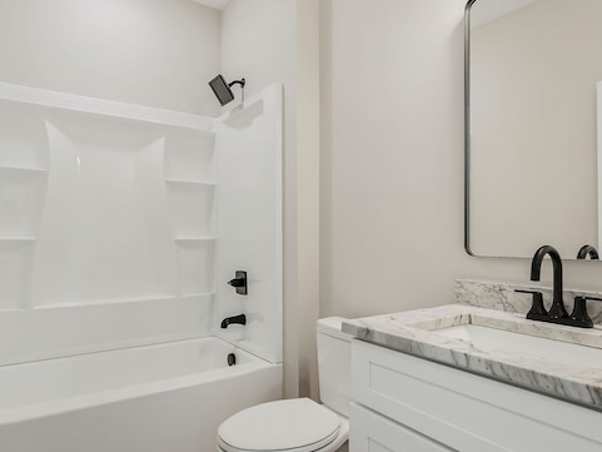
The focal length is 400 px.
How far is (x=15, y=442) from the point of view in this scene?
4.81 feet

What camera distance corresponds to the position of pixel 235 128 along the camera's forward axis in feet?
8.57

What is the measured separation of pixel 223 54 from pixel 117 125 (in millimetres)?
962

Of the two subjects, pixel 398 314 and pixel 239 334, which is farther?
pixel 239 334

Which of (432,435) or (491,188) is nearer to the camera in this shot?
(432,435)

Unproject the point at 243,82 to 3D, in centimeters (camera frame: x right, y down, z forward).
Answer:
(-38, -93, 257)

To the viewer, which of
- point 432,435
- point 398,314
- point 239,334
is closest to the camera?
point 432,435

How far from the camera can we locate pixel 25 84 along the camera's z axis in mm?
2200

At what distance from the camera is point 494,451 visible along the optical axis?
847 mm

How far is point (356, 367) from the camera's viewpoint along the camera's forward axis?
119 cm

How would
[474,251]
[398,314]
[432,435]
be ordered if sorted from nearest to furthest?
[432,435] < [398,314] < [474,251]

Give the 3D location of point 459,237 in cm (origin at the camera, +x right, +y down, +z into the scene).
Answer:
(61, 5, 159)

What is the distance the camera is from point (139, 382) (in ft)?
7.97

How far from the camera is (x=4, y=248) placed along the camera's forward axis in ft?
6.93

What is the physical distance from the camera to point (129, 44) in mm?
2562

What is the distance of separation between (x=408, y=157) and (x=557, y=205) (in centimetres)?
61

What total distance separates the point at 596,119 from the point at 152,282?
2.40 meters

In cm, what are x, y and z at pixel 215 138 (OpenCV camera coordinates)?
(-62, -63, 284)

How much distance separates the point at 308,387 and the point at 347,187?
108 centimetres

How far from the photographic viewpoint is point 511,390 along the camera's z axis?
83 cm

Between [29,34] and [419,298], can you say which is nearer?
[419,298]

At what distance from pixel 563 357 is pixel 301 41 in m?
1.82

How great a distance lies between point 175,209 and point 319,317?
128 centimetres
